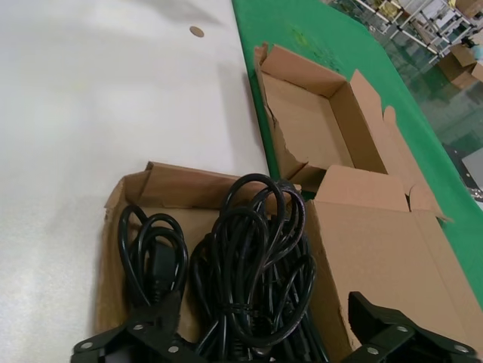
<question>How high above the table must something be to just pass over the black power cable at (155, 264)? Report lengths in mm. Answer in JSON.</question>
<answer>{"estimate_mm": 44}</answer>
